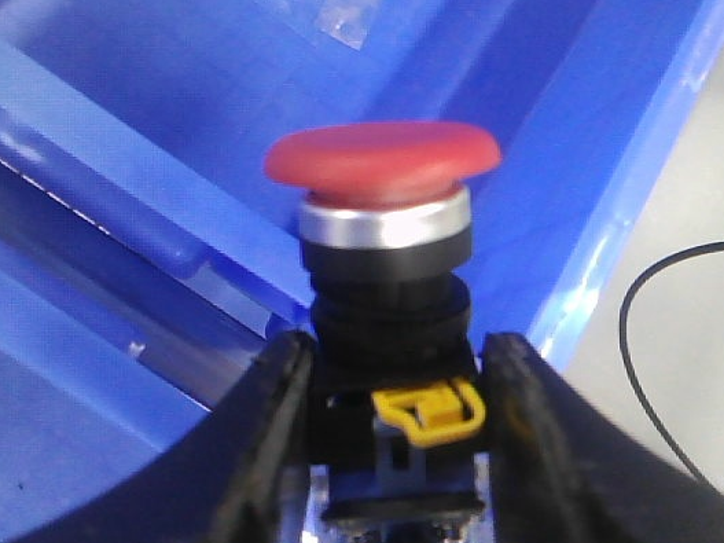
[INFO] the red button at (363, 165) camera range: 106 millimeters
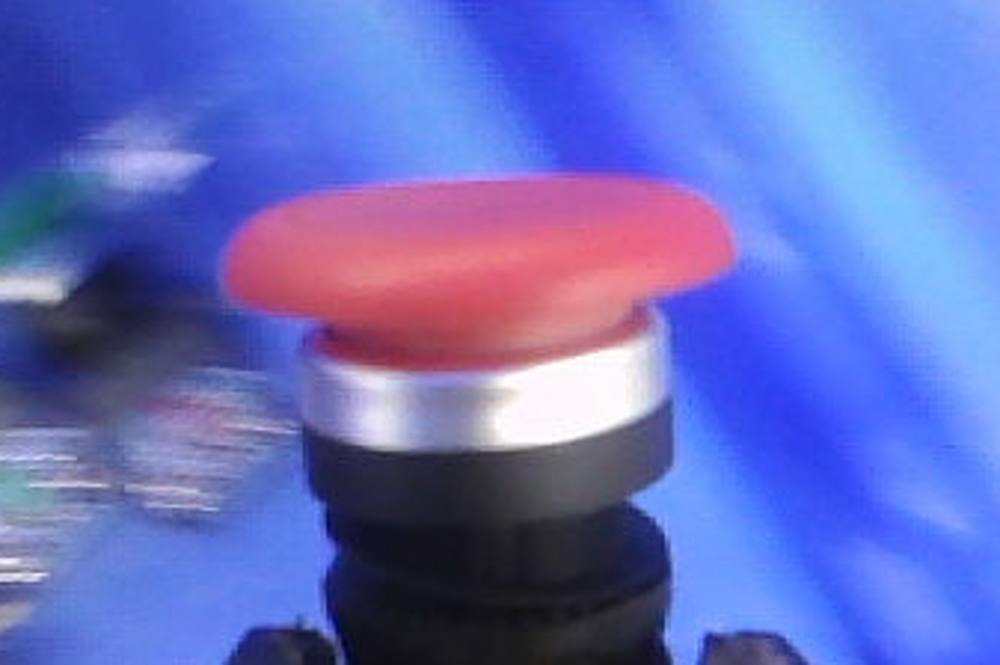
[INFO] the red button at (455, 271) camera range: 106 millimeters
